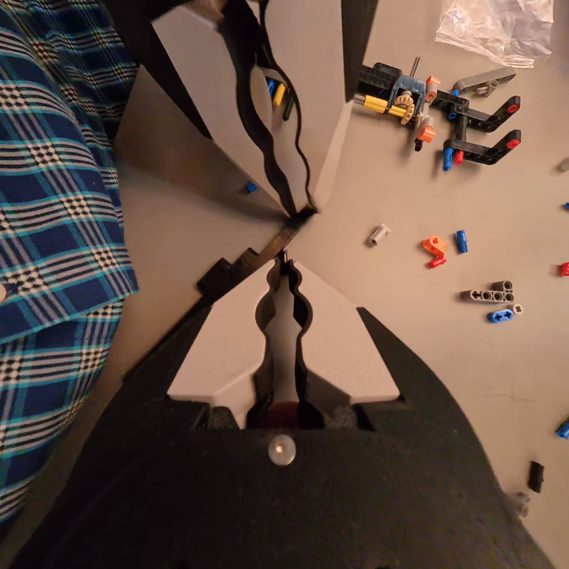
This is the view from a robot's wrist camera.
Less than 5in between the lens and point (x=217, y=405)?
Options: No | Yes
Yes
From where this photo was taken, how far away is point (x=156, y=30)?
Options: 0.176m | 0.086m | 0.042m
0.086m
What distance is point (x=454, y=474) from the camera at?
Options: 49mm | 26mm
49mm
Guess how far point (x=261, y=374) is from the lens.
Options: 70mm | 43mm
70mm
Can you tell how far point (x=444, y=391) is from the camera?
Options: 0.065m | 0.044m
0.065m
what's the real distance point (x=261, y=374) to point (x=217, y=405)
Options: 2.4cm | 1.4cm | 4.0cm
1.4cm
